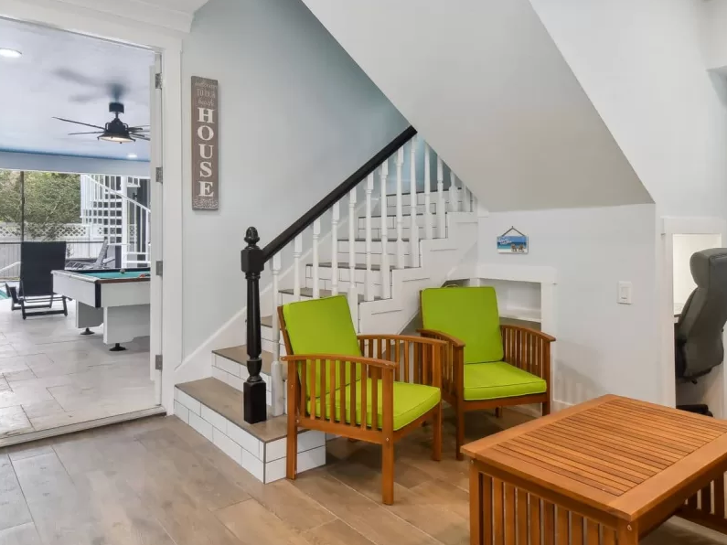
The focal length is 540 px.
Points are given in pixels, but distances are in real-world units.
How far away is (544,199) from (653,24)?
1239mm

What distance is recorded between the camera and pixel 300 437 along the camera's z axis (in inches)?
117

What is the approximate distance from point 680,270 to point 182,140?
4009mm

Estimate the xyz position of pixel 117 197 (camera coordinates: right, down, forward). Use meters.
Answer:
(-5.09, -1.58, 11.74)

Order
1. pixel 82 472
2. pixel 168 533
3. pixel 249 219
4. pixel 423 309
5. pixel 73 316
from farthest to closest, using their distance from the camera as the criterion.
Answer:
pixel 73 316, pixel 249 219, pixel 423 309, pixel 82 472, pixel 168 533

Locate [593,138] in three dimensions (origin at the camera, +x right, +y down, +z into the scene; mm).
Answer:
(1305, -757, 2910)

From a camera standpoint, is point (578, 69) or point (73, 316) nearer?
point (578, 69)

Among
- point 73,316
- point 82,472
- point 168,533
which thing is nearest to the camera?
point 168,533

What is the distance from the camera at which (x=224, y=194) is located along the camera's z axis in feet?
13.4

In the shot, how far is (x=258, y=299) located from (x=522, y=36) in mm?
1982

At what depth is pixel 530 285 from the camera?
408cm

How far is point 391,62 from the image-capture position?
10.6ft

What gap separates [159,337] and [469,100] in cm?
261

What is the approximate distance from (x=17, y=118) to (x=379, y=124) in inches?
199

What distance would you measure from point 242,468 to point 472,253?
2.26m

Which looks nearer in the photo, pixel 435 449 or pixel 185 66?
pixel 435 449

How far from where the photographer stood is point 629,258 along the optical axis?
3.24m

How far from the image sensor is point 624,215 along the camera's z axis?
3.26 metres

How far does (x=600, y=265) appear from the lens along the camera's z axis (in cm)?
340

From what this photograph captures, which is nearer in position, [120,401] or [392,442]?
[392,442]

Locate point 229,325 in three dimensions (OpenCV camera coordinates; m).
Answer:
(-0.99, 0.39, 4.18)

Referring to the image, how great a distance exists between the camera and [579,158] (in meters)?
3.11

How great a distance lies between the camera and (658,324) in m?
3.10
